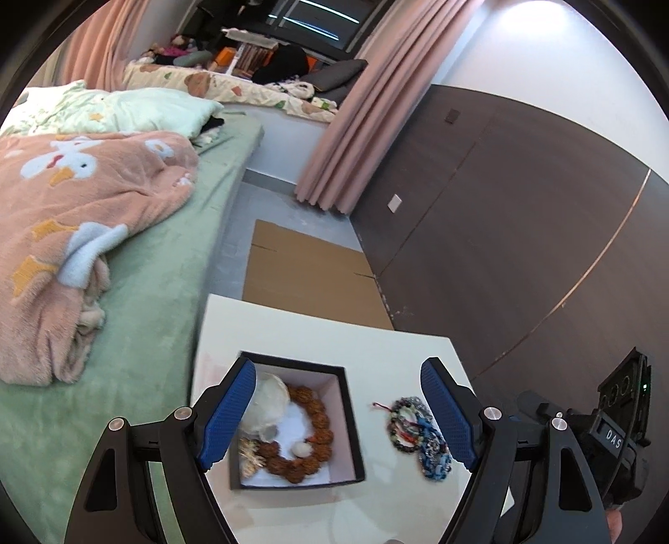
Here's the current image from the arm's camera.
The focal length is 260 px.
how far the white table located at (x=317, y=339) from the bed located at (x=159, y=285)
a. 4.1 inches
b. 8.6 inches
b
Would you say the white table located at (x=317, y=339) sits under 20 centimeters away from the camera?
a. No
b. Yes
a
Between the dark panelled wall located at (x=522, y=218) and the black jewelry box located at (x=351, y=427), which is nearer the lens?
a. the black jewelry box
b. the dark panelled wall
a
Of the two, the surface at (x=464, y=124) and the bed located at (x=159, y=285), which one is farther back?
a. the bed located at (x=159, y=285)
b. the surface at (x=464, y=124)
b
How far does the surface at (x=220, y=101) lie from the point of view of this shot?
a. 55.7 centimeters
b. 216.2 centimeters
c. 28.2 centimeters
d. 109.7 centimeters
d
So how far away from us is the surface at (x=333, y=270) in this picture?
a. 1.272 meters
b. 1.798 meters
a
